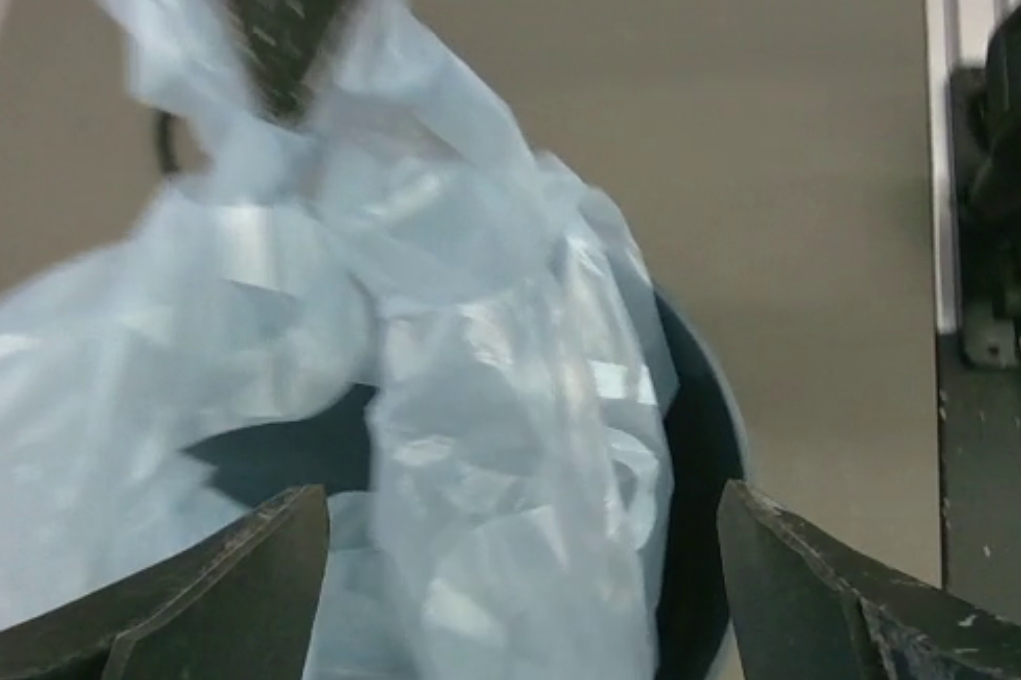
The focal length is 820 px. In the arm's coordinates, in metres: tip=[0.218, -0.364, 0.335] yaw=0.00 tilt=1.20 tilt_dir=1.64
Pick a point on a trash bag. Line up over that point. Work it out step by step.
Trash bag: pixel (389, 243)
Going straight down, the gripper lands at: (558, 547)
Error right in the image ≈ -0.045 m
Error up in the image ≈ 0.083 m
Image right, in the arm's axes = (cos(yaw), sin(yaw)) = (cos(0.00), sin(0.00)) = (1.000, 0.000)
Image up, in the arm's axes = (-sin(yaw), cos(yaw)) = (0.000, 1.000)
Move = error right · image right + error up · image up = -0.045 · (1.000, 0.000) + 0.083 · (0.000, 1.000) = (-0.045, 0.083) m
New position = tip + move = (0.218, -0.364) + (-0.045, 0.083) = (0.173, -0.281) m
Distance to move = √((-0.045)² + 0.083²) = 0.094 m
Lined up already (within 0.02 m)? 0.094 ≥ 0.02, so no
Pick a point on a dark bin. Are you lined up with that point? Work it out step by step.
Dark bin: pixel (259, 462)
Going straight down, the gripper lands at: (558, 547)
Error right in the image ≈ -0.079 m
Error up in the image ≈ 0.024 m
Image right, in the arm's axes = (cos(yaw), sin(yaw)) = (cos(0.00), sin(0.00)) = (1.000, 0.000)
Image up, in the arm's axes = (-sin(yaw), cos(yaw)) = (0.000, 1.000)
Move = error right · image right + error up · image up = -0.079 · (1.000, 0.000) + 0.024 · (0.000, 1.000) = (-0.079, 0.024) m
New position = tip + move = (0.218, -0.364) + (-0.079, 0.024) = (0.139, -0.340) m
Distance to move = √((-0.079)² + 0.024²) = 0.083 m
Lined up (within 0.02 m)? 0.083 ≥ 0.02, so no
